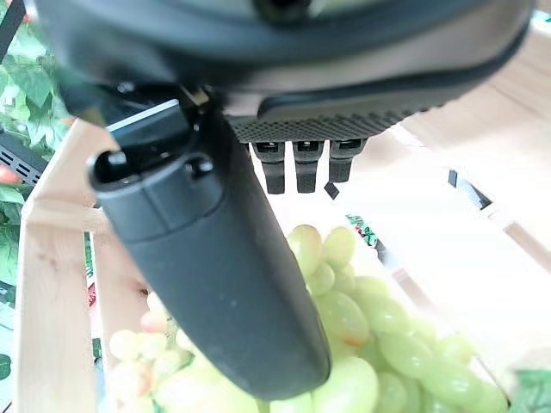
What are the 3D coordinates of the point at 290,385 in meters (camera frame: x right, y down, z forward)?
(0.005, 0.053, 0.079)

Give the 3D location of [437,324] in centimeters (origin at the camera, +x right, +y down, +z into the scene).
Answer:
(11.1, 7.6, 17.6)

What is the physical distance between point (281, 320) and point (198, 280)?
0.081ft

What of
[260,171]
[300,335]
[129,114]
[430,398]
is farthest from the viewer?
[260,171]

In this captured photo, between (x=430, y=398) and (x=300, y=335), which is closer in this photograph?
(x=300, y=335)

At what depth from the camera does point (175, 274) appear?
5.6 centimetres

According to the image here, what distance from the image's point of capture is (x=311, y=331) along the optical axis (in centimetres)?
7.6

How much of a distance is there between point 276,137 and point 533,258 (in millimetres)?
200

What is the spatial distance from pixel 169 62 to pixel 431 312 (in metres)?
0.21

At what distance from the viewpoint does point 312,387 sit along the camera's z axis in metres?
0.09

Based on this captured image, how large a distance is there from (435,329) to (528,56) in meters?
0.15

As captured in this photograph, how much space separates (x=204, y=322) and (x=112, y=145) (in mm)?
220

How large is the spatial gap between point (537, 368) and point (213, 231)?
0.700 feet

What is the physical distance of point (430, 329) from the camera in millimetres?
146

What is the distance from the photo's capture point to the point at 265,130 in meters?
0.07

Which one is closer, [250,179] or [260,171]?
[250,179]

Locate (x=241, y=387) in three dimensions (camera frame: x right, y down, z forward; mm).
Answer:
(-10, 53, 78)

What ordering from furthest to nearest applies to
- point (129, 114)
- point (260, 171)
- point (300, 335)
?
point (260, 171)
point (300, 335)
point (129, 114)

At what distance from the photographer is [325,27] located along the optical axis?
0.04m

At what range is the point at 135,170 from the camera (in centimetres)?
5.1

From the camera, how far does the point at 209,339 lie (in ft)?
0.21

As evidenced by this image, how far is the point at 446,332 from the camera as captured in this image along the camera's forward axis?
164 mm
